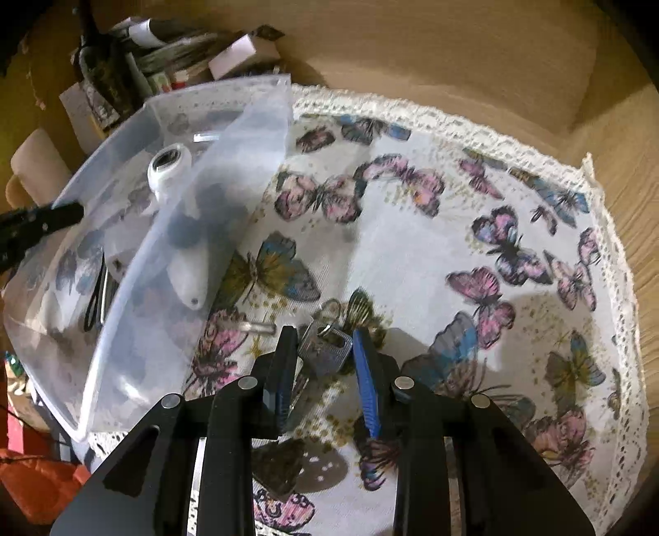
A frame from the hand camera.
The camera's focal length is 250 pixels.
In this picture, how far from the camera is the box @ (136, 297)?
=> 7.9cm
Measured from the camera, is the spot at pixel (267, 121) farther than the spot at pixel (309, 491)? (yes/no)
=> yes
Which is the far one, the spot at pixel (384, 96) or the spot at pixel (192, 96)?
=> the spot at pixel (384, 96)
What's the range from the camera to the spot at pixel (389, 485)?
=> 9.3cm
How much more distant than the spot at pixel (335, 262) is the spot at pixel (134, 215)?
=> 3.2cm
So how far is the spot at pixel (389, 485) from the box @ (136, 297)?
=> 14.6cm
